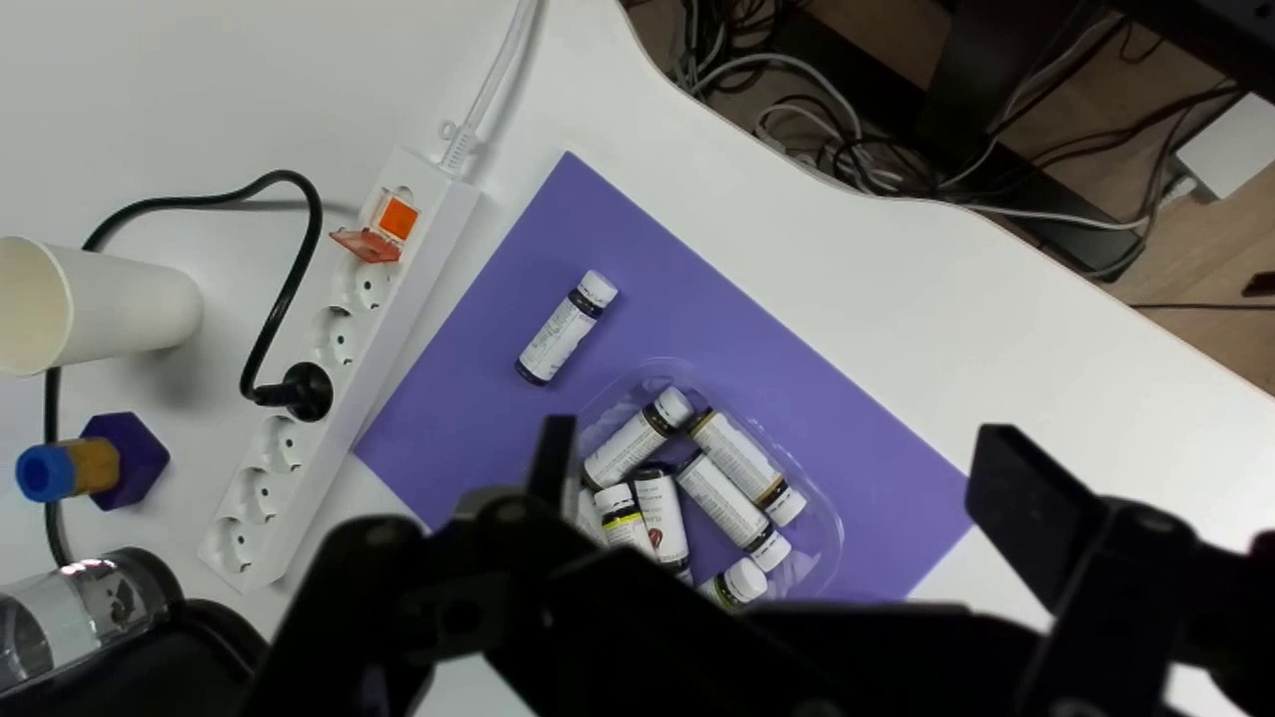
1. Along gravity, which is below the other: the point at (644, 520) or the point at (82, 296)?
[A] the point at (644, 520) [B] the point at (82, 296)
[A]
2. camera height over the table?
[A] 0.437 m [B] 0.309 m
[A]
